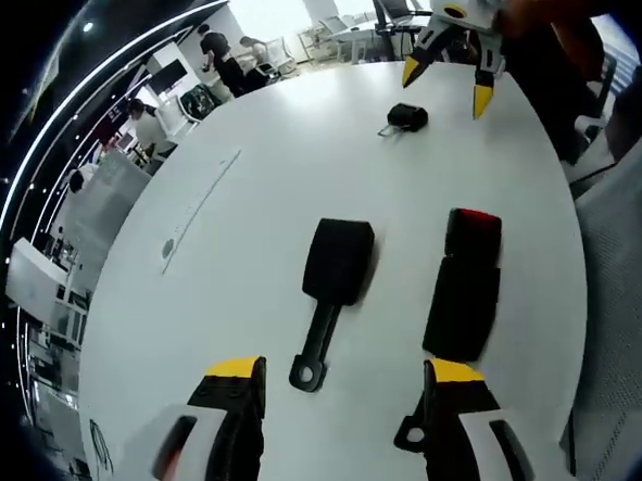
- the spot at (x=399, y=268) depth value: 19.8cm
- lens-to-spot at (x=488, y=119) distance: 25.2cm
- distance camera to the spot at (x=158, y=179): 66.4cm
